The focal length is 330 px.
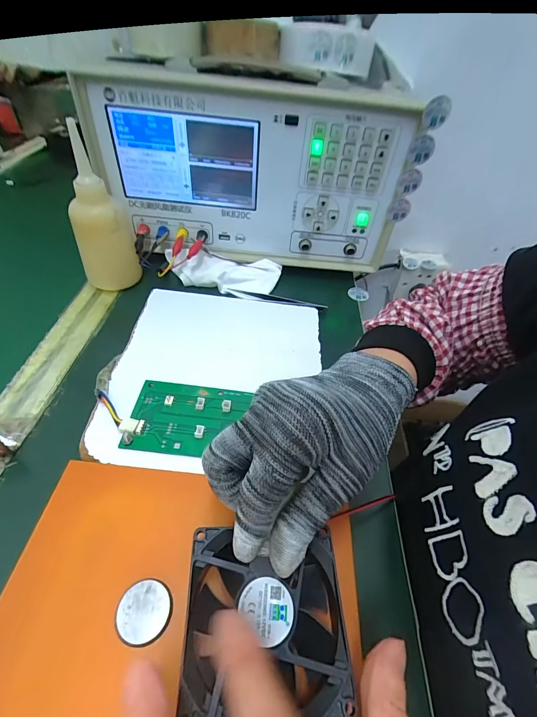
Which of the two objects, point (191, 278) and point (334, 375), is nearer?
point (334, 375)

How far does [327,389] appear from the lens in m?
0.186

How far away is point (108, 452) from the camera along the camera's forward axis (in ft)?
0.811

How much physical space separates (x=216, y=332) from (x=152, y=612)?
286 mm

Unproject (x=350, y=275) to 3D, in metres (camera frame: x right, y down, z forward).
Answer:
(0.110, -0.112, 0.444)

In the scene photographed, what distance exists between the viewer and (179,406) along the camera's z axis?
10.89 inches

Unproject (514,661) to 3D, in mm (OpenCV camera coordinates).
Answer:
(107, 131, 142)

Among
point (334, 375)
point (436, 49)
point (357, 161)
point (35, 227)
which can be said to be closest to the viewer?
point (334, 375)

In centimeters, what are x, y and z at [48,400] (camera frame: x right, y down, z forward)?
(-19.6, 3.7, 29.2)

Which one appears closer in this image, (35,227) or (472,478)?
(472,478)

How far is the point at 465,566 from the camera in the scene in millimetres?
175

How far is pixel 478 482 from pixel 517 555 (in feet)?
0.121

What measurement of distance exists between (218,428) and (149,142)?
31.6 centimetres

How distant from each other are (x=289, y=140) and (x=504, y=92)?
229mm

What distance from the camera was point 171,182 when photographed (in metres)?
0.383

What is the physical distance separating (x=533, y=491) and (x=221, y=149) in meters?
0.427

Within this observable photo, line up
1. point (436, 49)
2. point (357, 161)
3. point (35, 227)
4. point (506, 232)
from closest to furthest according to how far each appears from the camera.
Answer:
point (357, 161)
point (436, 49)
point (506, 232)
point (35, 227)

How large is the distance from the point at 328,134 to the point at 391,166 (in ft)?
0.253

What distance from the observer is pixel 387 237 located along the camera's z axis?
410 mm

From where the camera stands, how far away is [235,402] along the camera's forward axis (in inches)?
11.22

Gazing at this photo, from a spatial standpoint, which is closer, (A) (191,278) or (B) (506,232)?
(A) (191,278)

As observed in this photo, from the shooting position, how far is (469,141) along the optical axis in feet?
1.249

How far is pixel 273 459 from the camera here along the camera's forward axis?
6.41 inches
